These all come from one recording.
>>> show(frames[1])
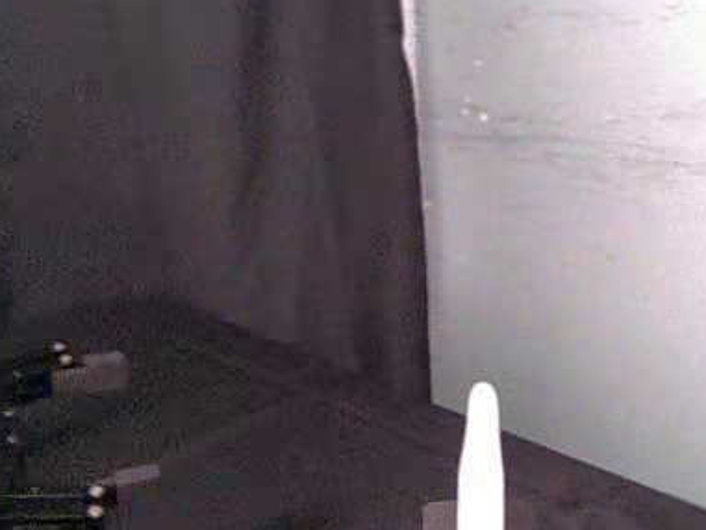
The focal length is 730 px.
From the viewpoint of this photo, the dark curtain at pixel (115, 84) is 779 millimeters away.
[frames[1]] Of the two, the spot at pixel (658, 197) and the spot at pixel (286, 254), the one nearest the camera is the spot at pixel (658, 197).
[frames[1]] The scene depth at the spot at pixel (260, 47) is 825 millimeters.
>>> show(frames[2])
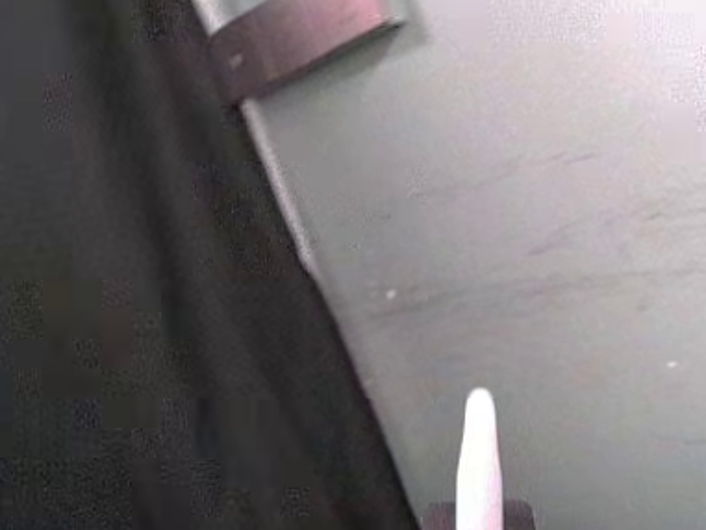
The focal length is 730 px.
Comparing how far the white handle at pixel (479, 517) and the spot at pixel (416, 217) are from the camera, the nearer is the white handle at pixel (479, 517).
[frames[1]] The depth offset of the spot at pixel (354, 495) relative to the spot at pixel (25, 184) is -300 millimeters.
